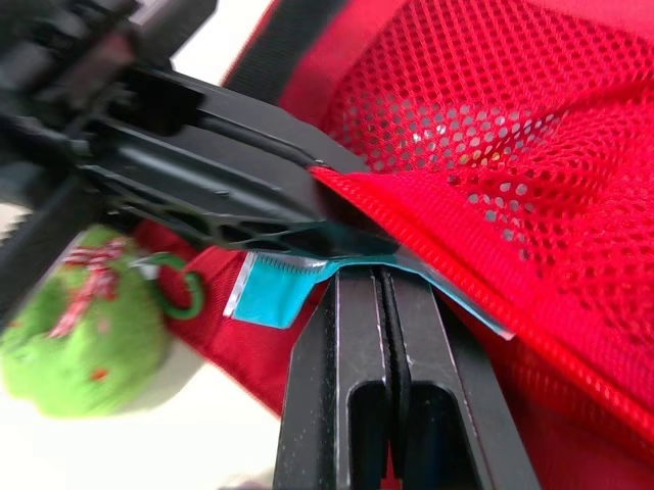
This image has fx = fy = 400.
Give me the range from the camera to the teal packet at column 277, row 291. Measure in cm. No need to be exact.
About 9 centimetres

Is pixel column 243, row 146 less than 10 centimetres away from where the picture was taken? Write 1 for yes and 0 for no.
1

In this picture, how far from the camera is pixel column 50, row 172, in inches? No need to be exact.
About 3 inches

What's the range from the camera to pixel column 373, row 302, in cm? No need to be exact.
About 7 centimetres

